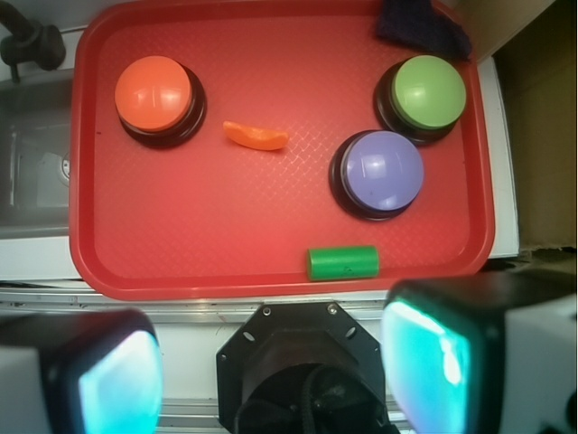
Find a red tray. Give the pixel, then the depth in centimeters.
99,136, 29.2cm
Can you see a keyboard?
No
